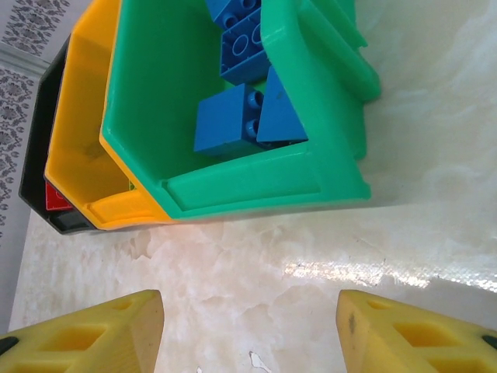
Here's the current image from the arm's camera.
### whats the distance gripper tips -> the glossy orange-yellow open-top plastic bin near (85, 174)
Use a full sentence.
The glossy orange-yellow open-top plastic bin sits 8.7 inches from the gripper's fingertips.

